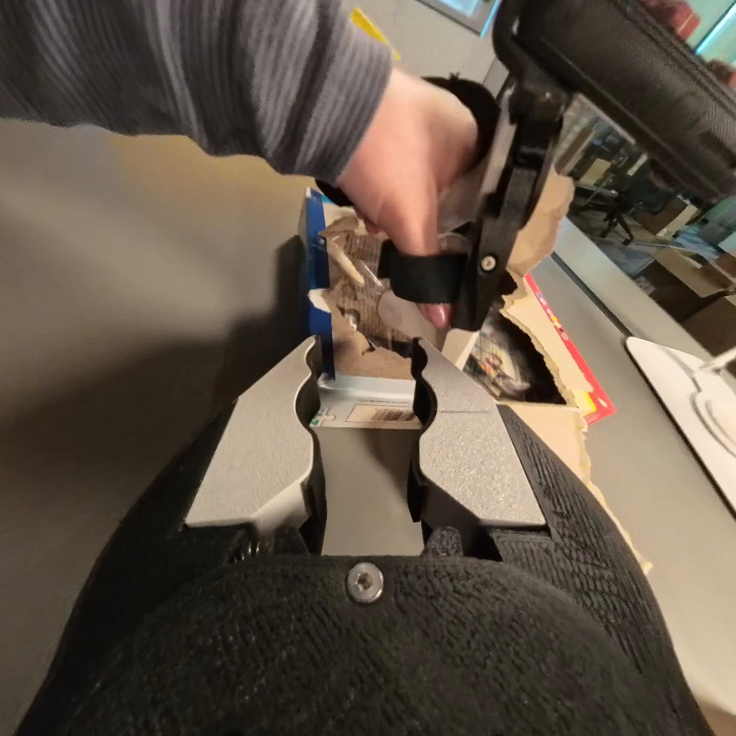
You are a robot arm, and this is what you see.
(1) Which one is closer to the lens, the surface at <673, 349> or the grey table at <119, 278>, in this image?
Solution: The grey table at <119, 278>
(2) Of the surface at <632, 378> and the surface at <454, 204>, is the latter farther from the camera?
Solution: Nope
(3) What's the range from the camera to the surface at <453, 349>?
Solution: Roughly 0.169m
